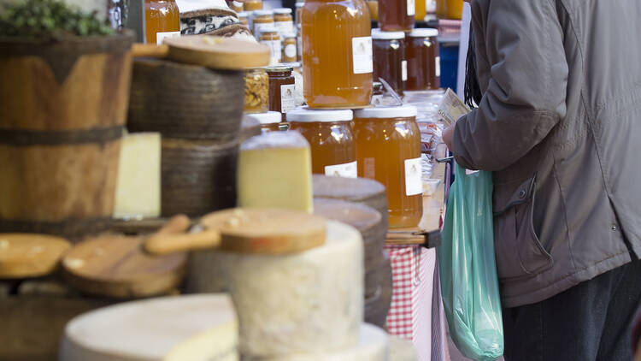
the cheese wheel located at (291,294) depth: 1.74 meters
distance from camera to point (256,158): 1.98 meters
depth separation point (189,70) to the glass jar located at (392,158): 1.03 meters
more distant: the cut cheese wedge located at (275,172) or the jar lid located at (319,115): the jar lid
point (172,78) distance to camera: 1.98 meters
